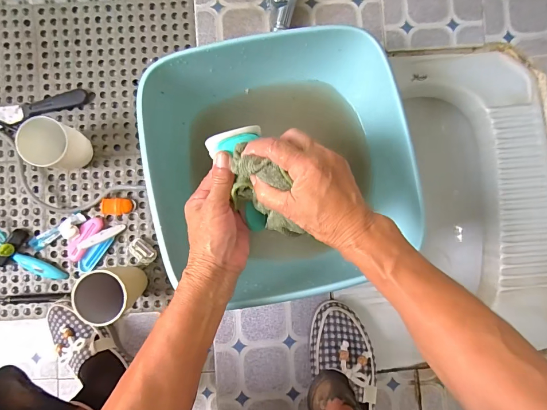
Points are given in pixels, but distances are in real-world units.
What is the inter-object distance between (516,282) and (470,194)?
0.514ft

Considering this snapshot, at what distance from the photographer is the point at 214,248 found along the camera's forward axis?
0.318 m

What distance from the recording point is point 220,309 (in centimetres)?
32.6

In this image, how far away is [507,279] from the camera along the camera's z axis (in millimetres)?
515

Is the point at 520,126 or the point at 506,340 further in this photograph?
the point at 520,126

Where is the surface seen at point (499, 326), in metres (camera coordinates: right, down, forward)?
(0.175, 0.094, 0.252)

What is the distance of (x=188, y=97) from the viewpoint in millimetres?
452

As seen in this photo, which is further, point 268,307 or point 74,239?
point 74,239

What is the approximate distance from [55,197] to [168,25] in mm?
380

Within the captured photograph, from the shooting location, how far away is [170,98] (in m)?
0.435

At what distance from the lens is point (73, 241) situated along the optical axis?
1.919ft

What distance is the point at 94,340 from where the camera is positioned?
53.8 cm

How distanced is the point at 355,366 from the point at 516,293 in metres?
0.294

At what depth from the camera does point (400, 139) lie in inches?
16.07

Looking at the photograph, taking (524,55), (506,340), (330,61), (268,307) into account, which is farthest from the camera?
(524,55)

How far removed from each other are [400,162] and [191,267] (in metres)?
0.283

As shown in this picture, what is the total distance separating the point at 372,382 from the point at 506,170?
393 millimetres

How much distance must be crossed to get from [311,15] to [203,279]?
17.77 inches

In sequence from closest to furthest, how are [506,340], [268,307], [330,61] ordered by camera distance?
[506,340] → [330,61] → [268,307]

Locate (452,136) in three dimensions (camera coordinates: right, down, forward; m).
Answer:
(0.322, -0.124, 0.589)

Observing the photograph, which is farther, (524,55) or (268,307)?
(524,55)

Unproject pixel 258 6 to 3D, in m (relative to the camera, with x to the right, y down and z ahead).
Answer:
(-0.023, -0.320, 0.524)

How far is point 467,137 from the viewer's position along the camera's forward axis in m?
0.569
